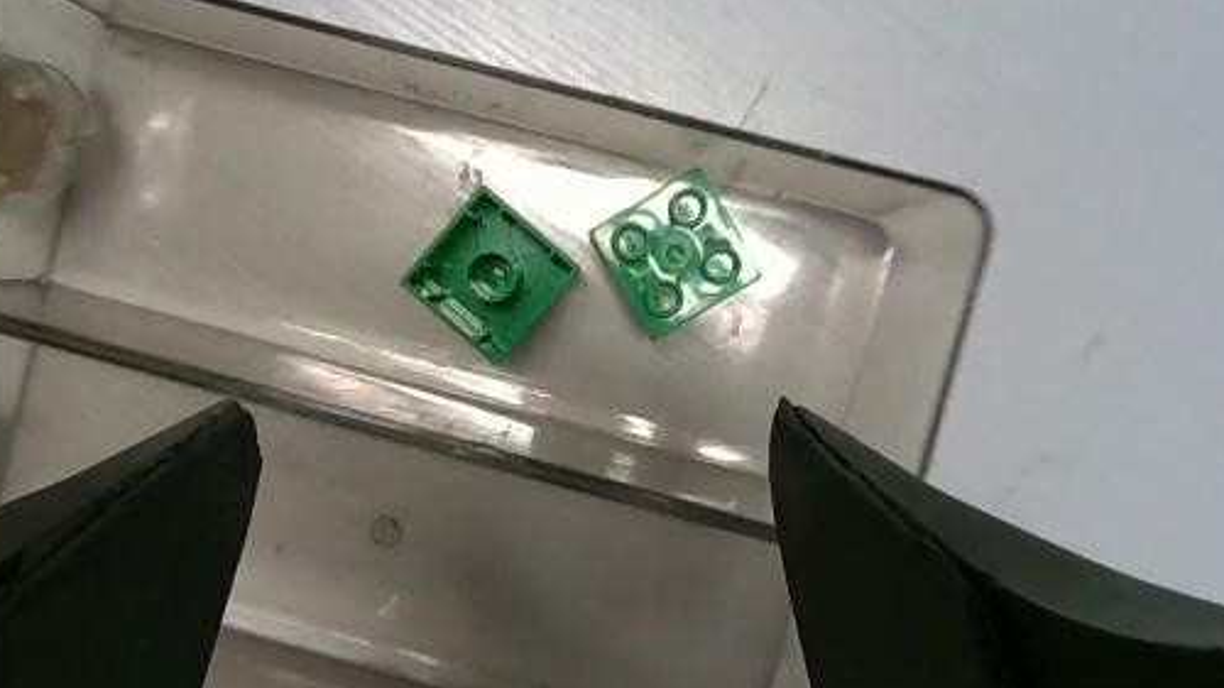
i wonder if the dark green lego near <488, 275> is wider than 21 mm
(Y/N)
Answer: Y
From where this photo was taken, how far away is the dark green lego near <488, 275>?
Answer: 240 mm
